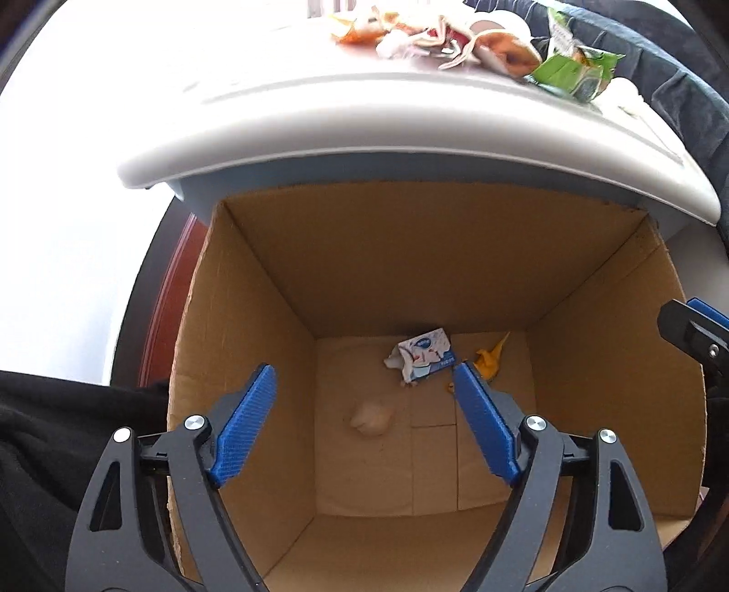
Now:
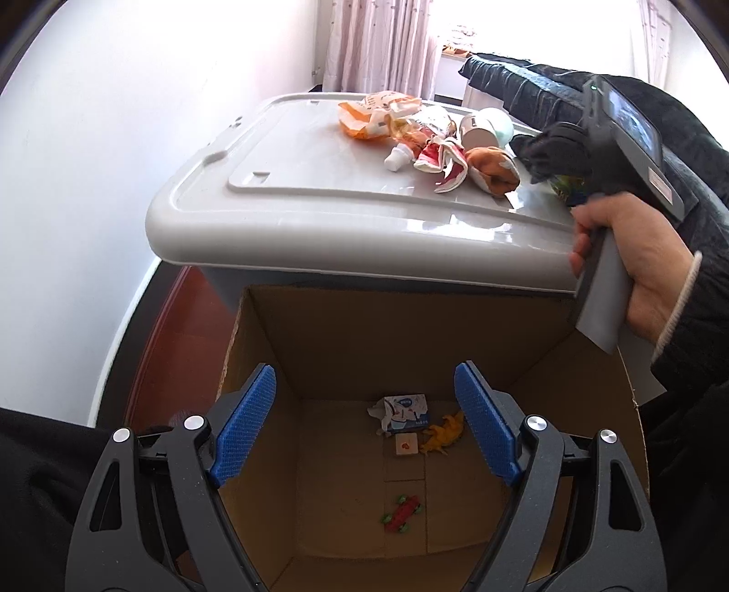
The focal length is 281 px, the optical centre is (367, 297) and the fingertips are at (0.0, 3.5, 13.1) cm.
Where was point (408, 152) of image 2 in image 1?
[403, 36]
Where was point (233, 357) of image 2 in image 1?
[202, 279]
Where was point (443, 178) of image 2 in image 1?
[447, 56]
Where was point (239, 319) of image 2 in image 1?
[210, 235]
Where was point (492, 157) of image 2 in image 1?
[503, 35]
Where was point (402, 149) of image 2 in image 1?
[396, 33]
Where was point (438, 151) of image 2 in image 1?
[437, 31]
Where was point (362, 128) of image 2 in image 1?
[350, 27]
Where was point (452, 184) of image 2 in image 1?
[458, 58]
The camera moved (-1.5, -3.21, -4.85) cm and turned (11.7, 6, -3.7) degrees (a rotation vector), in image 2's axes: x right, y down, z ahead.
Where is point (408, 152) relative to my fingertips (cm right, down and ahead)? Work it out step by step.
In image 1: (403, 36)
Lens distortion: too large to triangulate
Estimated depth ≈ 23.8 cm
Right of the camera ≈ 3.9 cm
Down from the camera ≈ -13.6 cm
From the fingertips = (right, down, depth) - fingertips = (3.9, -13.6, 23.8) - (0.0, 3.5, 13.1) = (3.9, -17.1, 10.7) cm
Is that point where the fingertips would close? no
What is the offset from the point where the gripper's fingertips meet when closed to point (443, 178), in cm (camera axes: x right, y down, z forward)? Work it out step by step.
In image 1: (447, 56)
Lens distortion: too large to triangulate
Estimated depth ≈ 24.1 cm
Right of the camera ≈ 7.2 cm
Down from the camera ≈ -11.1 cm
From the fingertips = (right, down, depth) - fingertips = (7.2, -11.1, 24.1) - (0.0, 3.5, 13.1) = (7.2, -14.6, 11.0) cm
Is that point where the fingertips would close? no
